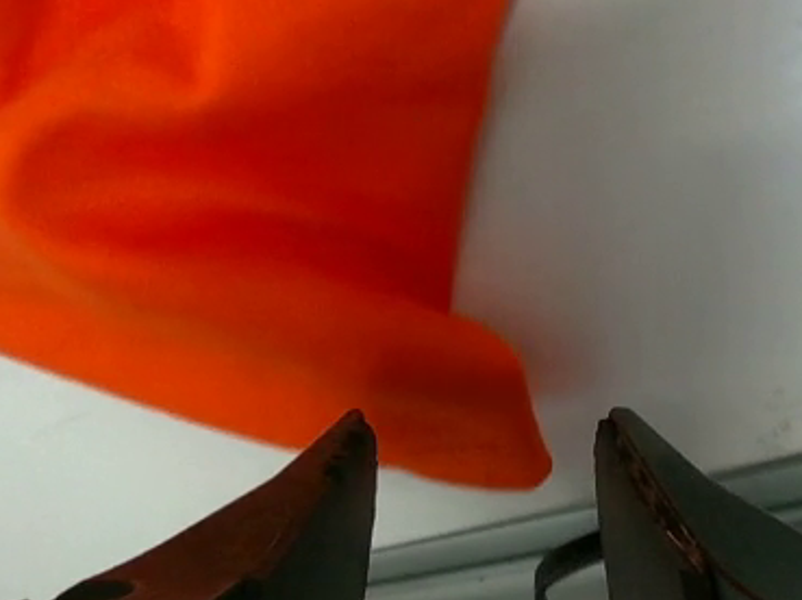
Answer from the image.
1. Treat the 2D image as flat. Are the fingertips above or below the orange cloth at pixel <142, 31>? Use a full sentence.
In the 2D image, the fingertips are below the orange cloth at pixel <142, 31>.
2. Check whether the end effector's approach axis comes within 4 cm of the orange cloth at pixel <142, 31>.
nope
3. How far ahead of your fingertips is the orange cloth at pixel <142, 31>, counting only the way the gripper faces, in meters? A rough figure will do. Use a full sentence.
Along the gripper's pointing direction, the orange cloth at pixel <142, 31> lies ahead of the fingertips by 0.03 m.
